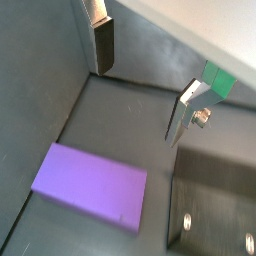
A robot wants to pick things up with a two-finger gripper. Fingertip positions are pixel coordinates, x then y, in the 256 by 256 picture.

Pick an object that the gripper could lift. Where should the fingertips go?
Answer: [[69, 226], [94, 153]]

